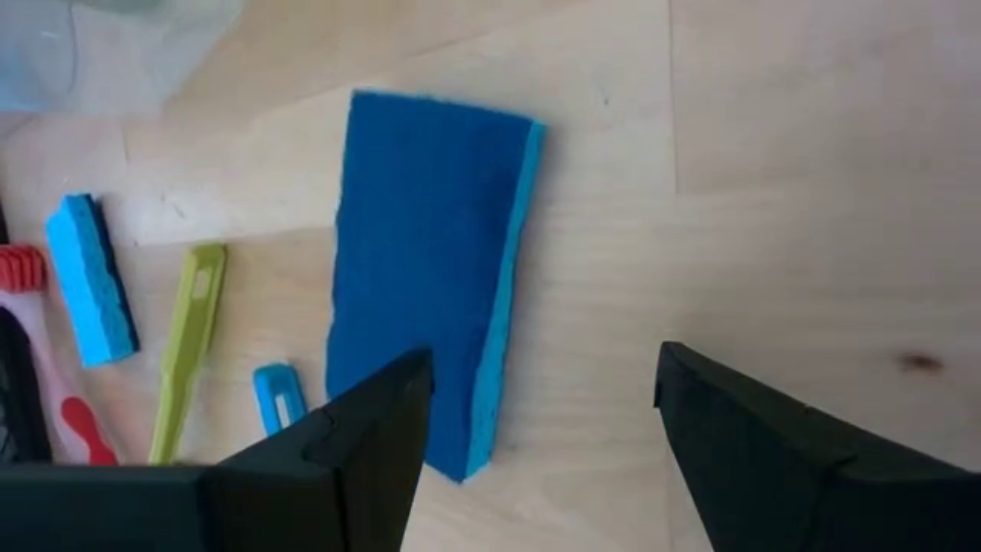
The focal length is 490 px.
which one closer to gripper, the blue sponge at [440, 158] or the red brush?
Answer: the blue sponge
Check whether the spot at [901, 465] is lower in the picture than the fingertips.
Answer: yes
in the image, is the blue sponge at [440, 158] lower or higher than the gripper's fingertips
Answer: higher
